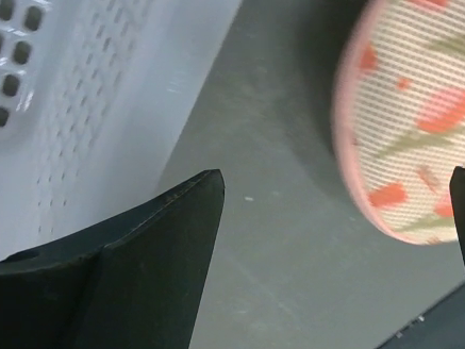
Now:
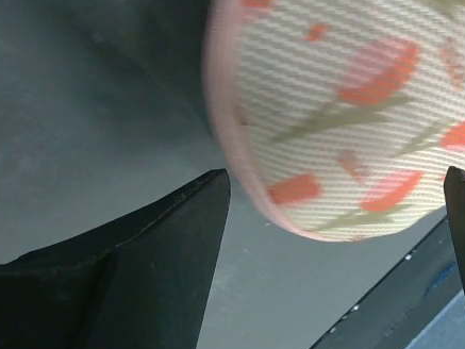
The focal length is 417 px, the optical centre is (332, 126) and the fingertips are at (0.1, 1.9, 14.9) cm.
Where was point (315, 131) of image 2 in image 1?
[402, 150]
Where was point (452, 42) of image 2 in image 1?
out of view
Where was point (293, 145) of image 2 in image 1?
[387, 160]
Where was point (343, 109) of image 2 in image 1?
[421, 135]
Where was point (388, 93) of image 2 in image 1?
[453, 125]
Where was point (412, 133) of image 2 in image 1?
out of view
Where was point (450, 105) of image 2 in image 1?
out of view
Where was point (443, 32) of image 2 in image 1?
out of view
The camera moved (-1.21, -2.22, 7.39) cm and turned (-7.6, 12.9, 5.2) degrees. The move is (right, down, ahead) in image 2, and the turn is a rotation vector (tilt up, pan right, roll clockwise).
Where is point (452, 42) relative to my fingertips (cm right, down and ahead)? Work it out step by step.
In image 1: out of view, so can't triangulate
Depth ≈ 13.9 cm
Right of the camera = (x - centre x) · depth / focal length = (452 - 332) · 13.9 / 417 = 4.0 cm
Down from the camera = (y - centre y) · depth / focal length = (42 - 126) · 13.9 / 417 = -2.8 cm
Offset = (right, down, depth) - fingertips = (4.0, -2.8, 13.9) - (0.1, 1.9, 14.9) = (3.9, -4.7, -1.0) cm
Between the fingers? no
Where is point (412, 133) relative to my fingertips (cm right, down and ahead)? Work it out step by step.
In image 1: out of view, so can't triangulate
Depth ≈ 15.0 cm
Right of the camera = (x - centre x) · depth / focal length = (412 - 332) · 15.0 / 417 = 2.9 cm
Down from the camera = (y - centre y) · depth / focal length = (133 - 126) · 15.0 / 417 = 0.3 cm
Offset = (right, down, depth) - fingertips = (2.9, 0.3, 15.0) - (0.1, 1.9, 14.9) = (2.8, -1.6, 0.1) cm
Between the fingers? maybe
